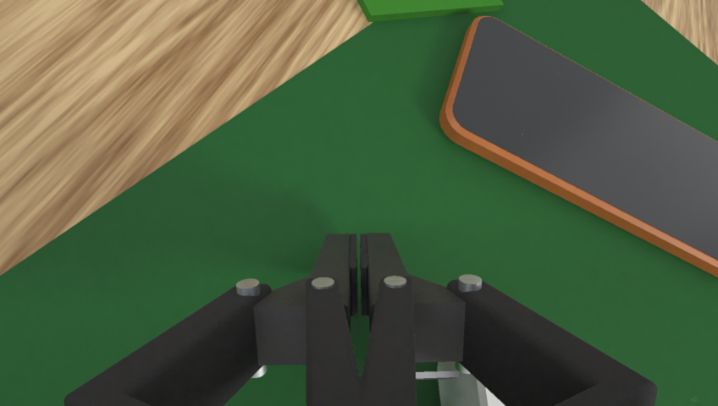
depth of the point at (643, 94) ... 22cm
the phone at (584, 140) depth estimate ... 18cm
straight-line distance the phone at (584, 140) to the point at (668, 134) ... 5cm
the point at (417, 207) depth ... 15cm
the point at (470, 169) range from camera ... 17cm
